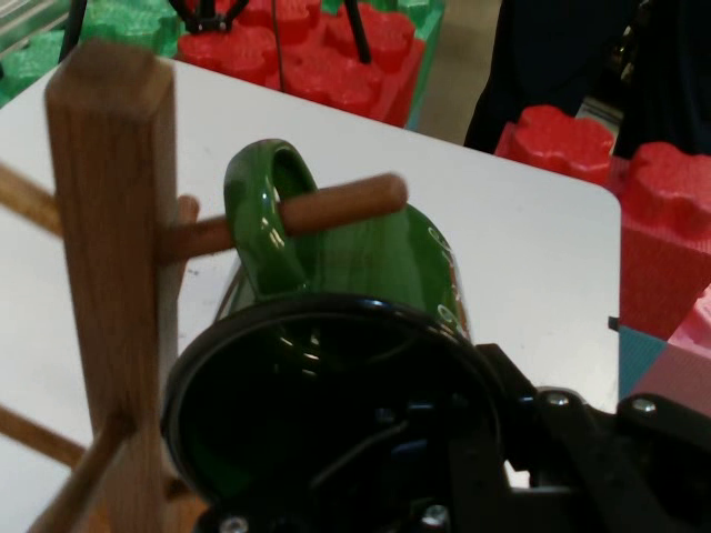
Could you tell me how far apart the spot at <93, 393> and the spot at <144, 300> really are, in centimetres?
4.7 cm.
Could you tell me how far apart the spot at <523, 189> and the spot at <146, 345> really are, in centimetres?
55.0 cm.
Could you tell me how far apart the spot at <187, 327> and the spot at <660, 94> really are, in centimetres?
102.0 cm.
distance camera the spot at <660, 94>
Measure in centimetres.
119.5 cm.
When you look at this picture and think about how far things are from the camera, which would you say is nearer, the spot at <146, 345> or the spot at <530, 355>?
The spot at <146, 345>.
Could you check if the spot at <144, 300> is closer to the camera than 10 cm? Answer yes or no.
No.
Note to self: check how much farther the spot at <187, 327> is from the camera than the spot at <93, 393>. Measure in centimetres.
29.5 cm.
